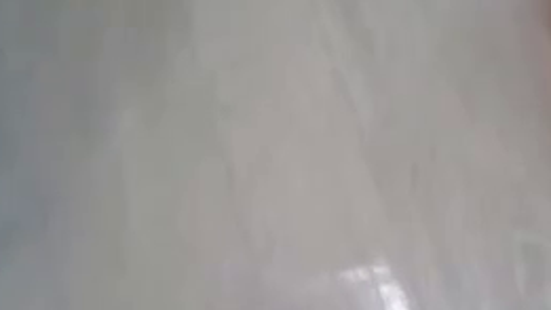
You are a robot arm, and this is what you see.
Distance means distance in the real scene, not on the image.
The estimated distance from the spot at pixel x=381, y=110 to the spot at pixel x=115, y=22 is 0.14 meters.
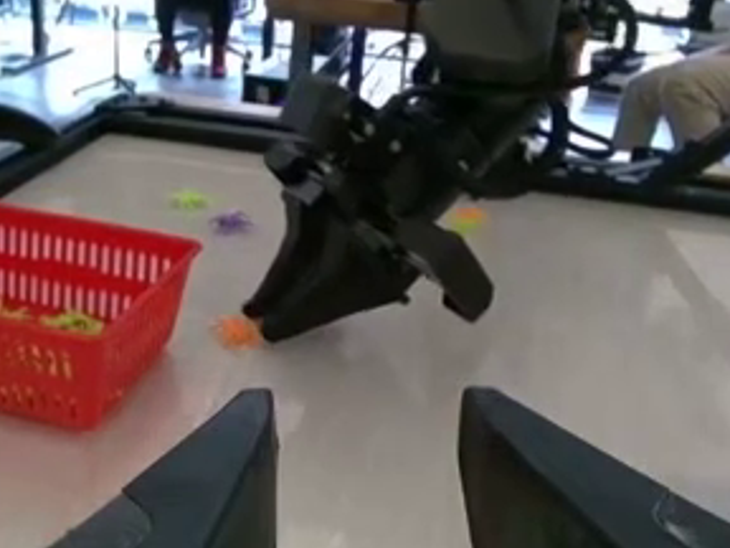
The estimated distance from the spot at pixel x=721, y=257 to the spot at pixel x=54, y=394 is 0.50 meters.
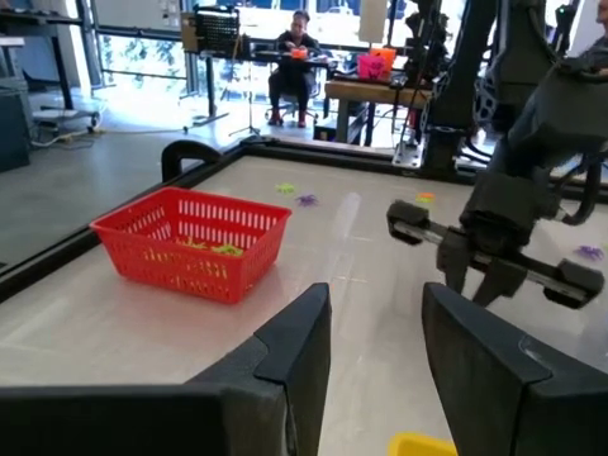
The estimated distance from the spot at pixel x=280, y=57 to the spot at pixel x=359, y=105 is 1.26 meters.
